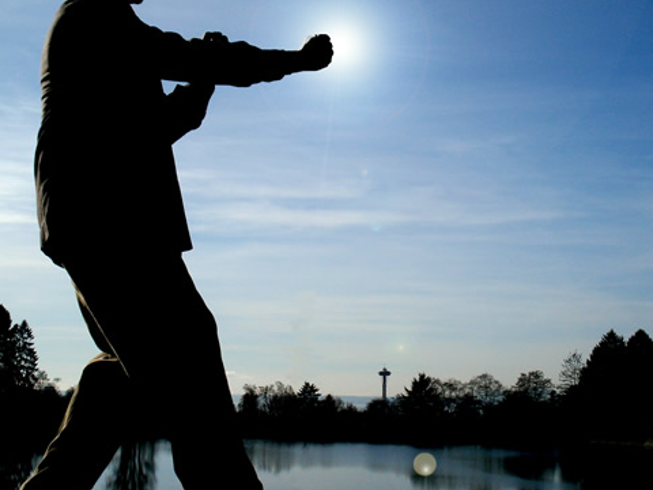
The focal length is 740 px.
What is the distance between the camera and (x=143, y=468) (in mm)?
57130

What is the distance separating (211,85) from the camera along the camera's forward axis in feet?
11.0

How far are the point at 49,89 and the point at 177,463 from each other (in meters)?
1.67

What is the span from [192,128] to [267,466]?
61572mm

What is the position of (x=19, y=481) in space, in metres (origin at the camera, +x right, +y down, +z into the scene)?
(-18.39, 14.20, 46.26)

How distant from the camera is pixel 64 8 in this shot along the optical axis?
3329mm

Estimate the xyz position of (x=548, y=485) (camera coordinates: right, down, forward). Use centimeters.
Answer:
(1557, 1681, 5116)

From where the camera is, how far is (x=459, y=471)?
6013cm

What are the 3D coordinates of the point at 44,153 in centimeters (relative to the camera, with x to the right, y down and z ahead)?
(-118, -39, 321)

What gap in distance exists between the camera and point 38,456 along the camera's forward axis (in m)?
58.6

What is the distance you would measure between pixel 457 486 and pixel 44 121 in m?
49.4

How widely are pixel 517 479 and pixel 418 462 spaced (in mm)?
17046

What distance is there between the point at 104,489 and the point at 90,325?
45.5 metres

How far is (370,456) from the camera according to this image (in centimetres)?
7501

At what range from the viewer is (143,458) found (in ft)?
217

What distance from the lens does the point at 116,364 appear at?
11.2 feet

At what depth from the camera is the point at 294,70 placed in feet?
10.9

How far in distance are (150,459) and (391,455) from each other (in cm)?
2440
